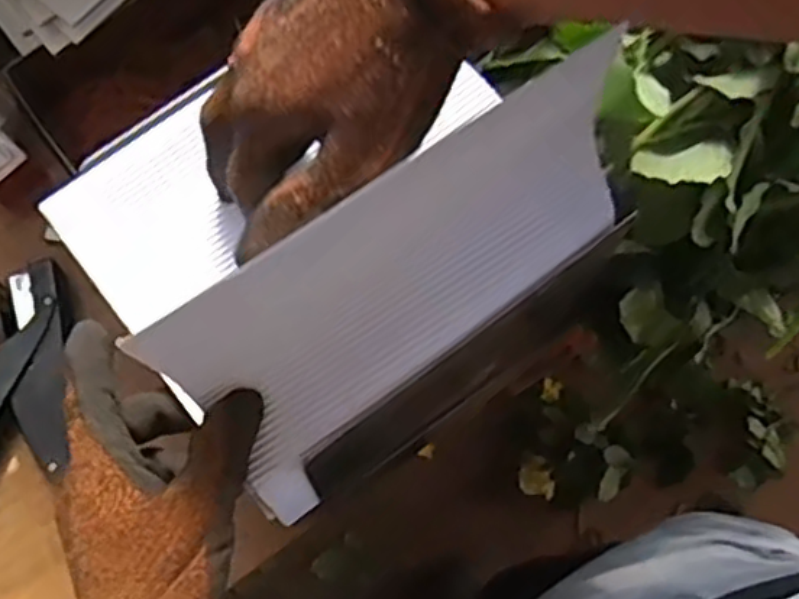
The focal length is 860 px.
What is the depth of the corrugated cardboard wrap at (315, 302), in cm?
38.6
